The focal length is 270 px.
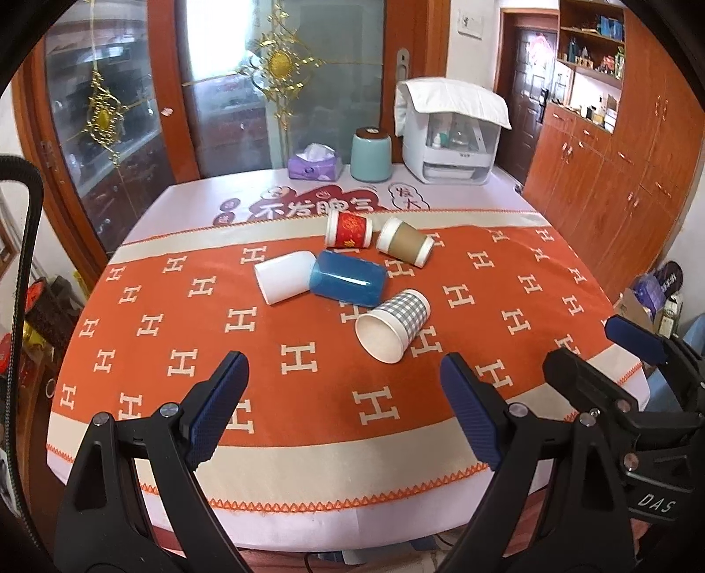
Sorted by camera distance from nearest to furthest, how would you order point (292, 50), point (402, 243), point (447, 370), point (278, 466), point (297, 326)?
point (447, 370), point (278, 466), point (297, 326), point (402, 243), point (292, 50)

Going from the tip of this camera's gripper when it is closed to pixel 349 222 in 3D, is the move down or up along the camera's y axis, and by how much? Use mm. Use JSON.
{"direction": "up", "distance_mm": 129}

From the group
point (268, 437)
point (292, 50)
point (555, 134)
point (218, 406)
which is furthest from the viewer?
point (555, 134)

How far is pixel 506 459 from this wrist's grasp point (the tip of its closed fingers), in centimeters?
9.2

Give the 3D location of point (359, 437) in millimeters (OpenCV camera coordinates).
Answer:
(16, 183, 271)

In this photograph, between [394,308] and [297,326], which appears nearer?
[394,308]

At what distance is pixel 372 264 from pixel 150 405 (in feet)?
1.269

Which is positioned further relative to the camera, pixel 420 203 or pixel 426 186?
pixel 426 186

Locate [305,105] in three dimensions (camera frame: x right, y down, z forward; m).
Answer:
(-0.121, -0.511, 0.684)

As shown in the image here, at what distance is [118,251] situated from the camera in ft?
1.648

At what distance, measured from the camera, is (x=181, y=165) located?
707mm

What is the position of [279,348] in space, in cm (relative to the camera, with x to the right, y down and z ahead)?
(-9.1, 9.7, 35.3)

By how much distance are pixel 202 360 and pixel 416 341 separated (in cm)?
30.5

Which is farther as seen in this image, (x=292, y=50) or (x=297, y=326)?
(x=292, y=50)

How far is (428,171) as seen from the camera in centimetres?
67.9

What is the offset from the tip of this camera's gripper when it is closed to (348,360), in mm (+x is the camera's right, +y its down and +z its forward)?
(4, 74, 213)

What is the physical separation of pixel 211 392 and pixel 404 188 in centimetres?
69.3

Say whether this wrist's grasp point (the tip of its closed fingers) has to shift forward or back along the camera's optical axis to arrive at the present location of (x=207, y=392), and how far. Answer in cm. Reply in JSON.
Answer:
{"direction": "back", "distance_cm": 4.8}

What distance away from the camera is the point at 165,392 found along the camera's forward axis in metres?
0.289

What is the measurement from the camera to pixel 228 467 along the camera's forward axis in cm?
23.3

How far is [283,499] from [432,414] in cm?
20.3

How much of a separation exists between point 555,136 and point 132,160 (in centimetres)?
270.6

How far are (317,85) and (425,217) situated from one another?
50.0 centimetres

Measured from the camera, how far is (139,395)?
0.912ft

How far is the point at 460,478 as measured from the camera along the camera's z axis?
22.6 cm

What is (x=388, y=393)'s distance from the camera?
31.1cm

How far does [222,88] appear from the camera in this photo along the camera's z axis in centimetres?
58.4
